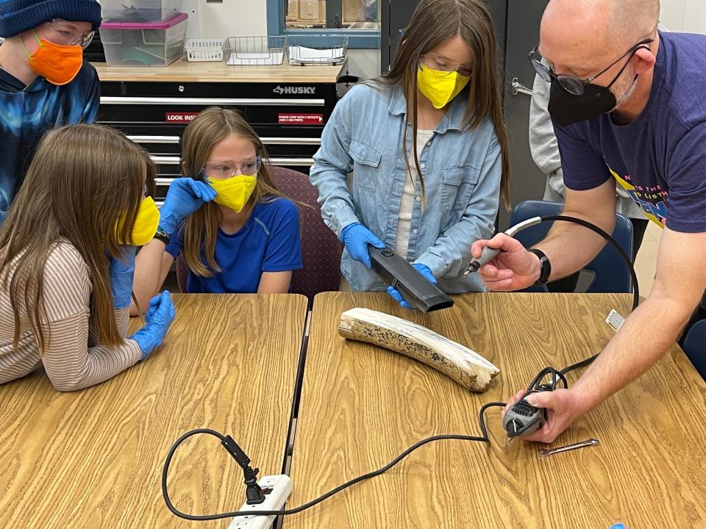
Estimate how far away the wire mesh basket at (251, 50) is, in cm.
372.7
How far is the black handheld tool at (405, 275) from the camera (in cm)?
153.4
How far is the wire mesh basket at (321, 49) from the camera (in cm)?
360.2
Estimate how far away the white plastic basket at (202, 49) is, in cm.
362.3
